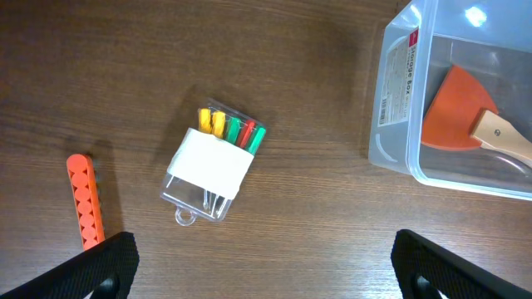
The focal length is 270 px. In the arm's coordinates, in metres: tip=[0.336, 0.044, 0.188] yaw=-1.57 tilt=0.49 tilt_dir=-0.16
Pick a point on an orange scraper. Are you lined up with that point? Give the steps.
Orange scraper: at (464, 127)
Going straight down, the gripper lands at: (250, 185)
Offset right in the image: about 0.244 m
Offset up in the image: about 0.066 m
Image right, in the arm's axes = (cos(yaw), sin(yaw)) = (cos(-1.57), sin(-1.57)) = (0.001, -1.000)
Image up, in the arm's axes = (-sin(yaw), cos(yaw)) = (1.000, 0.001)
Move = offset right * image right + offset up * image up = 0.244 * (0.001, -1.000) + 0.066 * (1.000, 0.001) = (0.066, -0.244) m
New position = tip + move = (0.336, 0.044) + (0.066, -0.244) = (0.402, -0.200) m
Length of the move = sqrt(0.066^2 + (-0.244)^2) = 0.253 m
Lined up (within 0.02 m)? 0.253 >= 0.02, so no
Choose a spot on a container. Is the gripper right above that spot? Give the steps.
Container: at (471, 34)
Going straight down, the gripper lands at: (250, 185)
Offset right in the image: about 0.248 m
Offset up in the image: about 0.171 m
Image right, in the arm's axes = (cos(yaw), sin(yaw)) = (cos(-1.57), sin(-1.57)) = (0.001, -1.000)
Image up, in the arm's axes = (-sin(yaw), cos(yaw)) = (1.000, 0.001)
Move = offset right * image right + offset up * image up = 0.248 * (0.001, -1.000) + 0.171 * (1.000, 0.001) = (0.171, -0.248) m
New position = tip + move = (0.336, 0.044) + (0.171, -0.248) = (0.507, -0.204) m
Length of the move = sqrt(0.171^2 + (-0.248)^2) = 0.301 m
Lined up (within 0.02 m)? 0.301 >= 0.02, so no
